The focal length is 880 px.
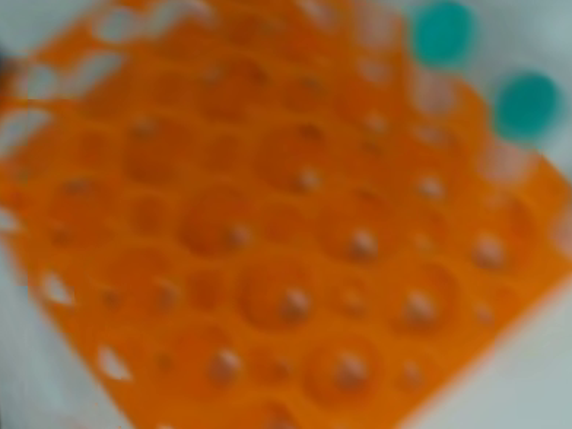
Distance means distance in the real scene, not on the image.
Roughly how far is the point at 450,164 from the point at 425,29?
0.201 ft

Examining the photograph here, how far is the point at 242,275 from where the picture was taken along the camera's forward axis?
32.4 centimetres

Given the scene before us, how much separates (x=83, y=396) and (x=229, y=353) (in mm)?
82

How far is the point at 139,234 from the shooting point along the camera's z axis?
1.099 feet

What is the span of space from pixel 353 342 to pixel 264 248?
0.047m

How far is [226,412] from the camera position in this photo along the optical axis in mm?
317

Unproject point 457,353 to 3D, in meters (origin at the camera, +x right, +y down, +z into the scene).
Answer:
(0.061, 0.050, 0.317)

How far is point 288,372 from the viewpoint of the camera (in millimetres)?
317

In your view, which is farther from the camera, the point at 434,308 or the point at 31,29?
the point at 31,29

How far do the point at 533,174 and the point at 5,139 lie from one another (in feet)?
0.690

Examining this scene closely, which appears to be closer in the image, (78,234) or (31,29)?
(78,234)

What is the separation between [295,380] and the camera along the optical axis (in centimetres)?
31.6

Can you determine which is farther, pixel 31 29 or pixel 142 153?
pixel 31 29

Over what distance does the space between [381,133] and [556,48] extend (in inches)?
4.13

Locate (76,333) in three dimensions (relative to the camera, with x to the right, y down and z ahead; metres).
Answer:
(-0.077, 0.043, 0.328)

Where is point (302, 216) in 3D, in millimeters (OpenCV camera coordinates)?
(6, 1, 330)

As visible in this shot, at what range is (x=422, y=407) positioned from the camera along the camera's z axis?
12.25 inches

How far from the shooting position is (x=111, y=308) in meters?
0.329

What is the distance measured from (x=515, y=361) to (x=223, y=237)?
12.9cm

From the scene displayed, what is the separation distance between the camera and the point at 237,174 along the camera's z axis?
13.18 inches

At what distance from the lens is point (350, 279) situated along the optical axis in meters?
0.324
